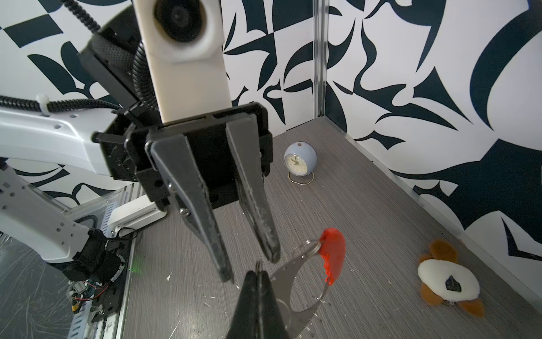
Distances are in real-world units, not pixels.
Give me the direct distance from point [54, 66] to point [36, 204].

Best guess: 33 centimeters.

What's the camera depth reading for the pale blue clock at [299, 160]?

I'd say 50 centimeters.

closer to camera: point [53, 136] or point [45, 170]?

Point [53, 136], I think.

Depth of point [242, 311] from the viewer?

The depth is 7 centimeters.

Looking at this photo, is point [54, 66] or point [63, 242] farther from where the picture was taken?

point [54, 66]

Which one is less deep in the scene, point [36, 204] or point [71, 198]?

point [36, 204]

Find the distance between point [71, 198] and the pale blue clock at [299, 160].

Around 80 centimeters, point to point.

